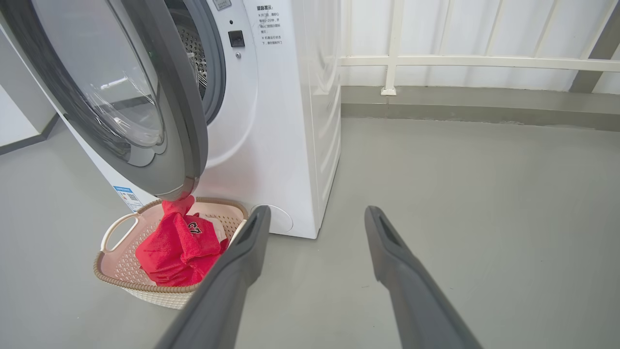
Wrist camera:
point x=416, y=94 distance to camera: 109.5 cm
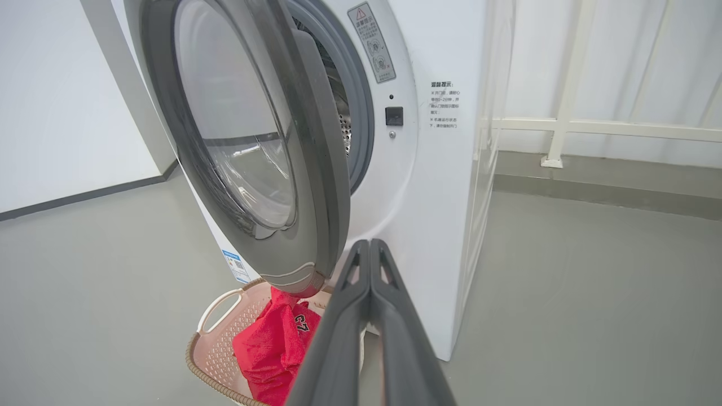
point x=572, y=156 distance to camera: 102.4 cm
